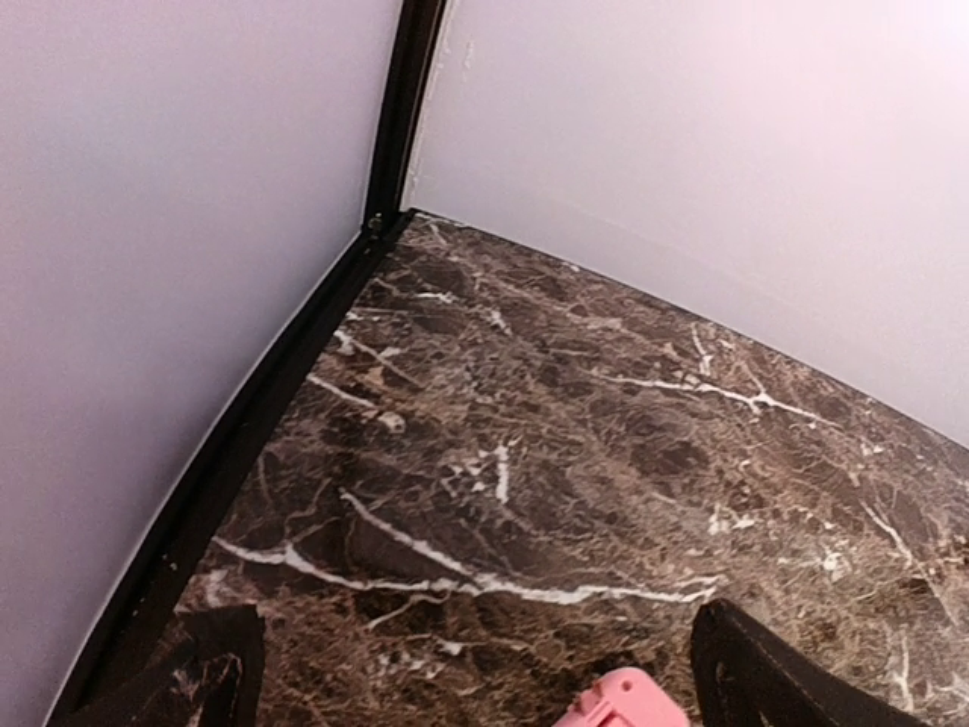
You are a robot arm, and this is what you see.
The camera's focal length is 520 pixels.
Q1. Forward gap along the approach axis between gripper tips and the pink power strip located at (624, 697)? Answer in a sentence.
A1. The approach depth from the fingertips to the pink power strip located at (624, 697) is about 61 mm.

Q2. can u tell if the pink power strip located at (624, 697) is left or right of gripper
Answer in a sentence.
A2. Compared with the jaws, the pink power strip located at (624, 697) is off to the right.

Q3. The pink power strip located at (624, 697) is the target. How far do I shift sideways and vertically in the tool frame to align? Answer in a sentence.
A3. Aligning the claw with the pink power strip located at (624, 697) in the gripper's own frame takes 69 mm right and 139 mm down.

